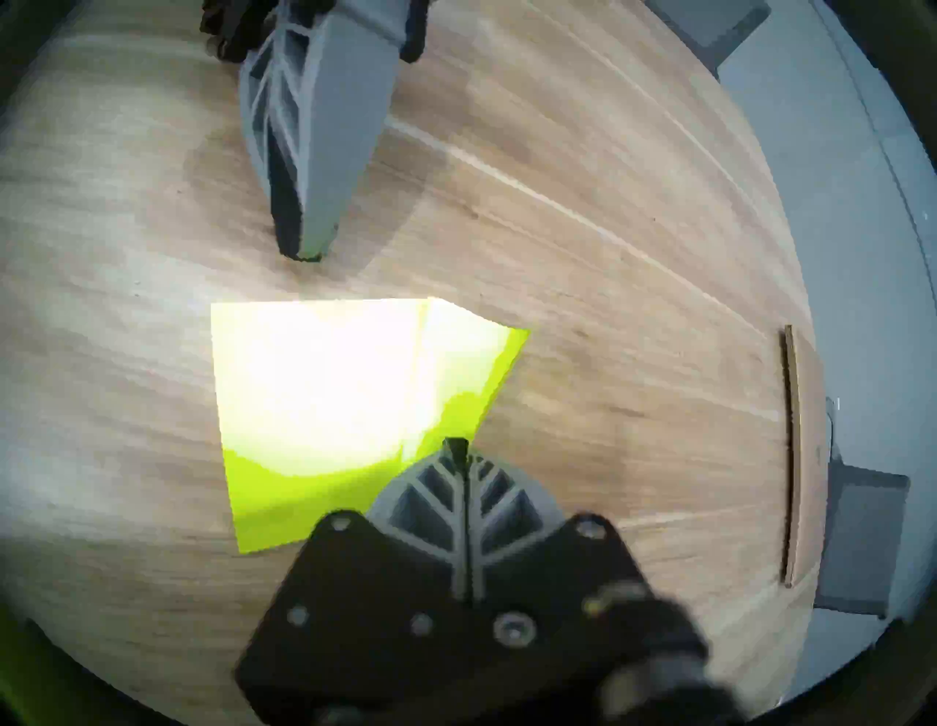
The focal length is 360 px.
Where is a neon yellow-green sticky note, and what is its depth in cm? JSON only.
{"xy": [336, 392], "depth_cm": 11.9}
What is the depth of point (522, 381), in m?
0.16
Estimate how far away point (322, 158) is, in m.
0.08
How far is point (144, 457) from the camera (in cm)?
9.0
